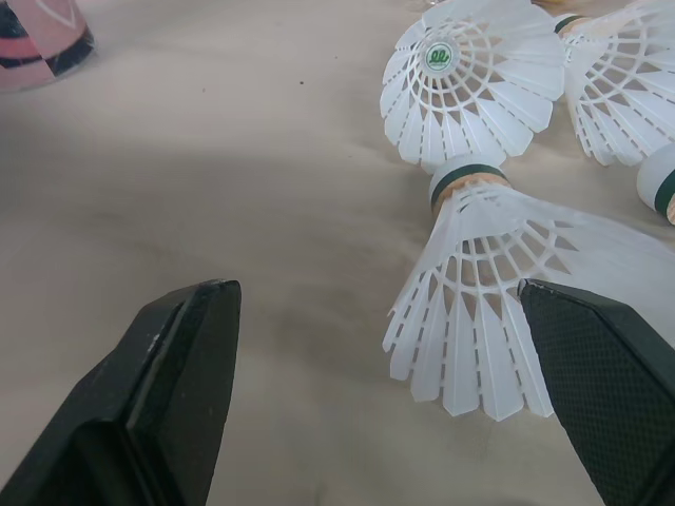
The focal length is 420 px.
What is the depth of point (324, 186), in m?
0.18
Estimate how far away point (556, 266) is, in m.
0.12
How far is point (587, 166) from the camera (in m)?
0.19
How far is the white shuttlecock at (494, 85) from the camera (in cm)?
17.6
